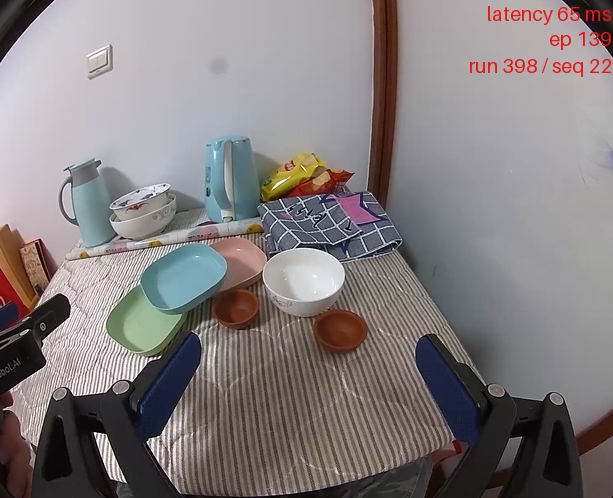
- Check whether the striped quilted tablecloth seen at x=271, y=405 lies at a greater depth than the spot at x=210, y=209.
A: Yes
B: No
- B
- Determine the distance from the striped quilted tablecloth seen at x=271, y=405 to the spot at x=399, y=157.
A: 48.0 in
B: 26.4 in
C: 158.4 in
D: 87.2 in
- B
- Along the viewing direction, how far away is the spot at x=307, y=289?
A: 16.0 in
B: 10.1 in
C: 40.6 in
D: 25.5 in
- A
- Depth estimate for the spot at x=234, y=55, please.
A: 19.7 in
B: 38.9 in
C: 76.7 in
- A
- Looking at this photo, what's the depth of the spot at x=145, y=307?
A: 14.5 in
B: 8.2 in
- A
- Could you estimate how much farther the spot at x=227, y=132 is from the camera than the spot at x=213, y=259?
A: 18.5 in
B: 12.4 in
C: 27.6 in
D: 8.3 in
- D
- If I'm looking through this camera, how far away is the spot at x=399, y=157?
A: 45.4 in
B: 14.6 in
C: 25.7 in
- C
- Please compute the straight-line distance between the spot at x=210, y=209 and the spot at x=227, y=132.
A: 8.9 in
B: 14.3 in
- A
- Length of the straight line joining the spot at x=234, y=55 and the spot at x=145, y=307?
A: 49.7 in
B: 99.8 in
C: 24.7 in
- C
